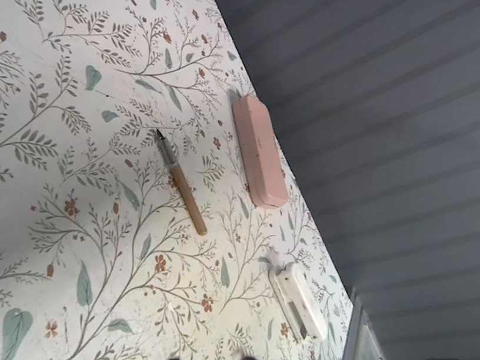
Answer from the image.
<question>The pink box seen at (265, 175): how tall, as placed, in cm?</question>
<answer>Approx. 3.0 centimeters</answer>
